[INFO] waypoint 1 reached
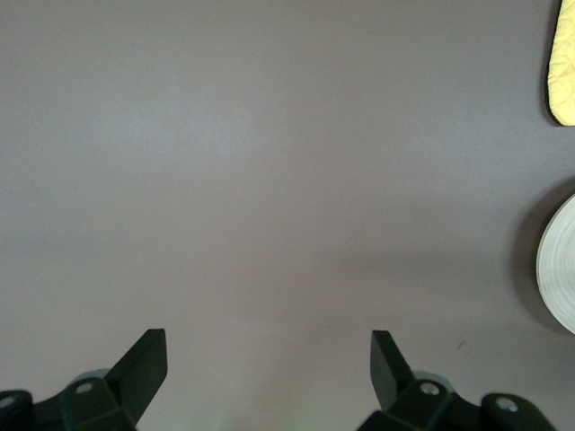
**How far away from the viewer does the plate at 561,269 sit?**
around 58.6 cm

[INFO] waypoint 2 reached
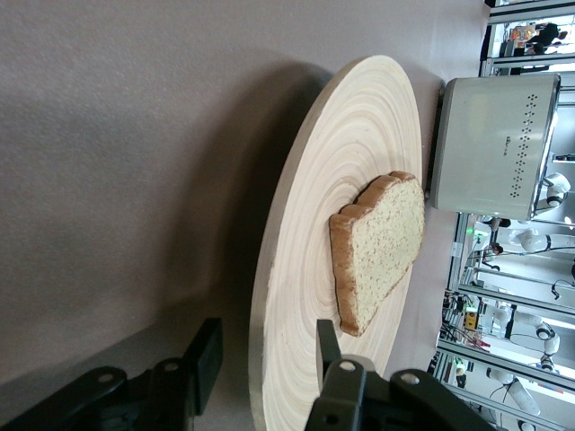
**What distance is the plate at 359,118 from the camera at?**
around 24.9 cm

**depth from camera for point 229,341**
around 20.0 cm

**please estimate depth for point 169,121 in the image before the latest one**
around 59.2 cm

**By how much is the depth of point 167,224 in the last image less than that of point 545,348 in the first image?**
48.6 cm

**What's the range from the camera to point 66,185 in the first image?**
around 61.8 cm

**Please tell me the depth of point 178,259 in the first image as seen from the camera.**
around 63.3 cm

